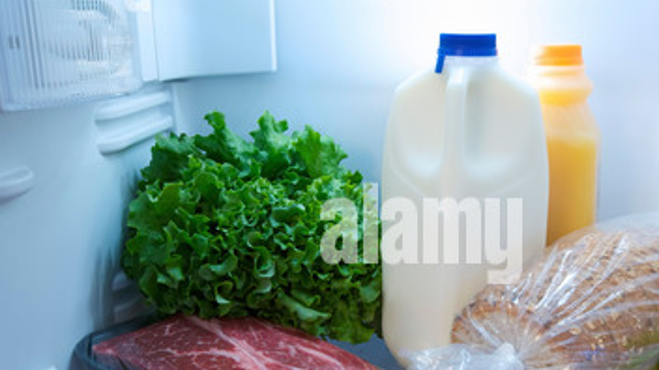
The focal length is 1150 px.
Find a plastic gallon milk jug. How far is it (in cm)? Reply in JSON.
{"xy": [459, 187], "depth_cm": 87.1}
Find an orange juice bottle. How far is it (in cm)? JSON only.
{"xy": [568, 137], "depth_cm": 94.8}
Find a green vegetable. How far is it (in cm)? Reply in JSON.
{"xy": [257, 230], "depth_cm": 89.3}
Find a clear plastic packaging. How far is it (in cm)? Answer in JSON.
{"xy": [571, 350], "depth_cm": 81.0}
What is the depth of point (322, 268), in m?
0.909
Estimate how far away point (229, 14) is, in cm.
100.7
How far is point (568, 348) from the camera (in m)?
0.811
